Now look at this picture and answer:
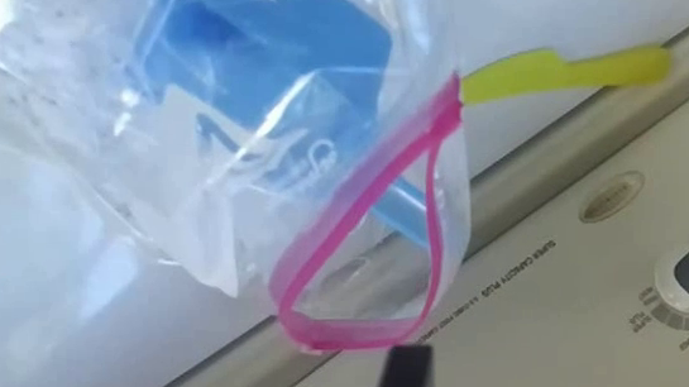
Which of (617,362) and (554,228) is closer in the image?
(617,362)

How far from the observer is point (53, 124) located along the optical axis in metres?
0.351

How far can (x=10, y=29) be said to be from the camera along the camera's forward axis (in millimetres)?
321

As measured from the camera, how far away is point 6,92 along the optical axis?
344mm

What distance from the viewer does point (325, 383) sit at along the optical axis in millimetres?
475

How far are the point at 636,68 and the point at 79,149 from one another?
322 millimetres

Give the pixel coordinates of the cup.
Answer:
[263,55]

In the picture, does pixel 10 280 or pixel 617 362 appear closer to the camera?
pixel 10 280

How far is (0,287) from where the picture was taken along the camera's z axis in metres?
0.382

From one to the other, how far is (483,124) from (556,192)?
2.96 inches

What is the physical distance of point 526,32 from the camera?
472 millimetres

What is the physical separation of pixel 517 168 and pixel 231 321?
18.0cm

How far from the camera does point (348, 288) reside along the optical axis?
48.6 centimetres

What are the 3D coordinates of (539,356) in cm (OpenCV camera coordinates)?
(10.0, 8.4, 46.6)

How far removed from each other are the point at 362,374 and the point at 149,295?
11.4 cm

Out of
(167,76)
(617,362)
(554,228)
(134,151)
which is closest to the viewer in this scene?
(167,76)

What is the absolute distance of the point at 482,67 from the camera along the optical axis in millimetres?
466

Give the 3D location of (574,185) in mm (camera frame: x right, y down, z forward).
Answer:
(133, -5, 526)
